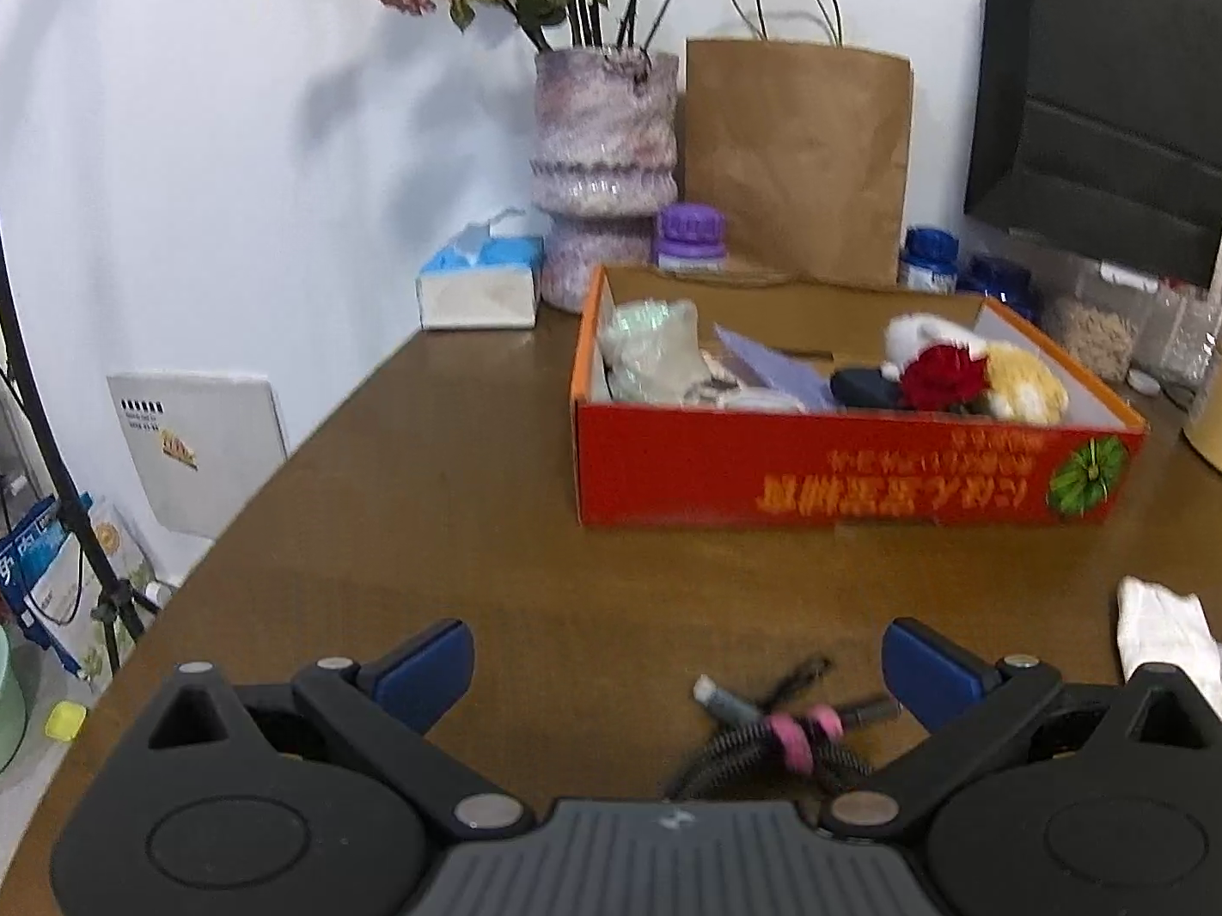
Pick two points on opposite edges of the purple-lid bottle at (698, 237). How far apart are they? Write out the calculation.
Real size ~ 5.6 cm
Opposite edges: (656, 237), (724, 237)
Size in the image = 724 - 656 = 68 px
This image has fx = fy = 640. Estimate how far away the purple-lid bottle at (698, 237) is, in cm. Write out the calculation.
Distance = focal length * real size / size in the image = 640 * 5.6 / 68 = 52.7 cm
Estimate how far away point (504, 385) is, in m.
0.439
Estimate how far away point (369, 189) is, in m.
0.613
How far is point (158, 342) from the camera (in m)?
0.730
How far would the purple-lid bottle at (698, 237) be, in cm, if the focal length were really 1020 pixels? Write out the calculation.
Distance = focal length * real size / size in the image = 1020 * 5.6 / 68 = 84.0 cm
